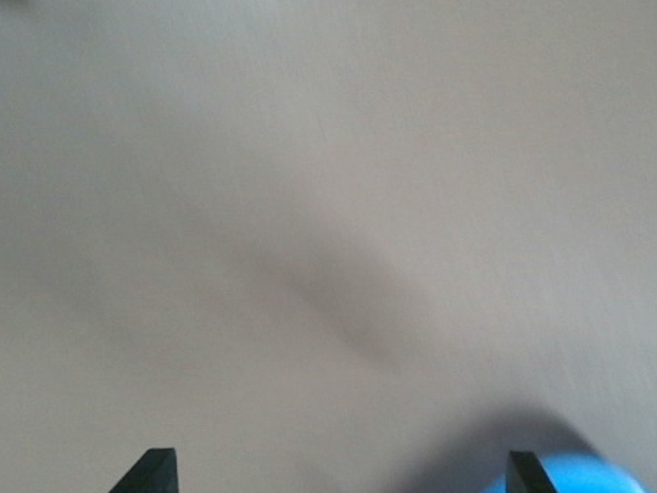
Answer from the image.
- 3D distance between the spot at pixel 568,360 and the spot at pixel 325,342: 0.096 metres.
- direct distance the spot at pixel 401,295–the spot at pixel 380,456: 0.067 metres.
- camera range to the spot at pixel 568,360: 0.211 metres.
